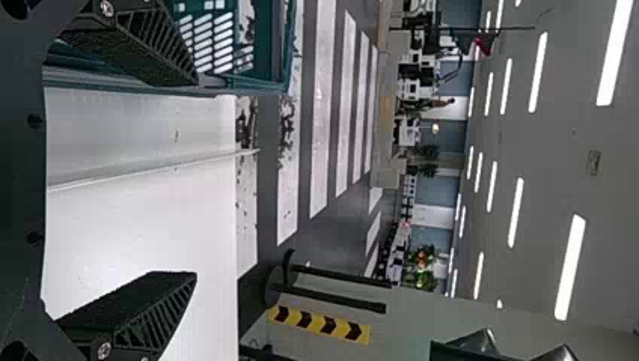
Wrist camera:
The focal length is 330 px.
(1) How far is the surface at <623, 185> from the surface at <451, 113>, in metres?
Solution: It comes to 10.30 m.
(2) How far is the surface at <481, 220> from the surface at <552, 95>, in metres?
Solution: It comes to 4.70 m.
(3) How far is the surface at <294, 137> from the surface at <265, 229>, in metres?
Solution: It comes to 0.80 m.
